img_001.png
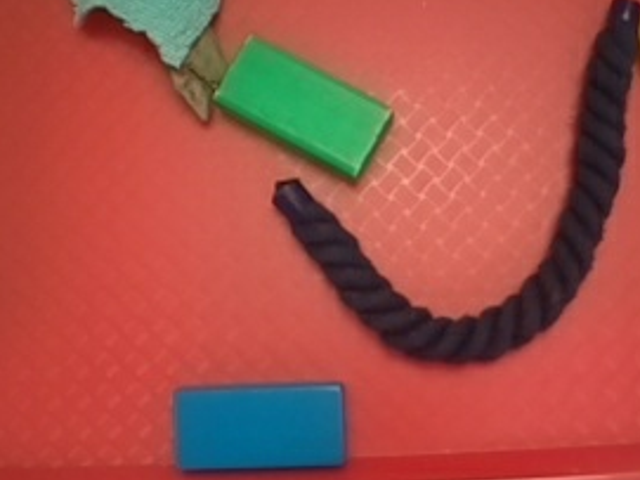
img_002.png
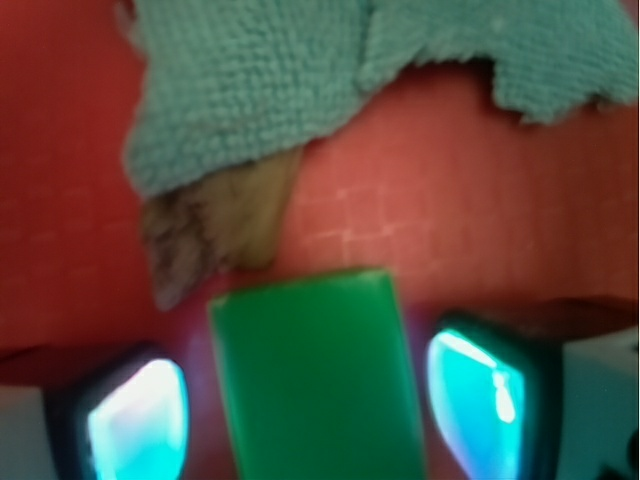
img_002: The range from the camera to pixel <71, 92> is seven centimetres.
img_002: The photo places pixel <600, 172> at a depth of eight centimetres.
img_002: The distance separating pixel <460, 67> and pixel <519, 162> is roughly three centimetres.
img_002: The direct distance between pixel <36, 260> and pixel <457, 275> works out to ten centimetres.
